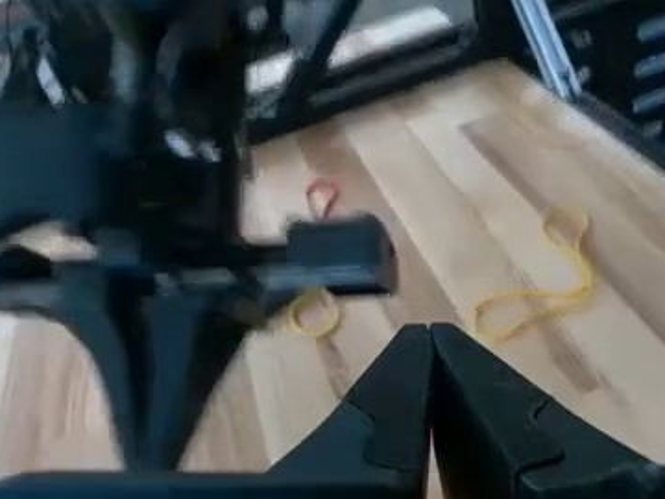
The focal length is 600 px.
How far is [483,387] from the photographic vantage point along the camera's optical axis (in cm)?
7.6

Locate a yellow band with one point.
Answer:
(542, 289)

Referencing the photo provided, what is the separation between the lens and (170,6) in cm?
19.2

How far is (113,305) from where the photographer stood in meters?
0.223

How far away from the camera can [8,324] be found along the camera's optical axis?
468 mm

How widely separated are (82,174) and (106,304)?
2.44 inches

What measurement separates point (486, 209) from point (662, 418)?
0.190 meters

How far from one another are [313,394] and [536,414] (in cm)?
28.9

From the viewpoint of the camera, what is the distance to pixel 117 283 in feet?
0.741

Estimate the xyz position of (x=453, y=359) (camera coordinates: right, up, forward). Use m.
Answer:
(0.018, -0.016, 0.086)

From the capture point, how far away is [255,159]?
1.825ft

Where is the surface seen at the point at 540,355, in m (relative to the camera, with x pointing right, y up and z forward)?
(0.116, -0.059, 0.324)

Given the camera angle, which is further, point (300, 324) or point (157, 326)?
point (300, 324)

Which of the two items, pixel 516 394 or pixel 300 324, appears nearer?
pixel 516 394

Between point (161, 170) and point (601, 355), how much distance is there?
0.810 feet

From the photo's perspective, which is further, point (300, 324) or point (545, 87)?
point (545, 87)

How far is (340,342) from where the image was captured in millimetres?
370

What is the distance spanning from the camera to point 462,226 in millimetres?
419
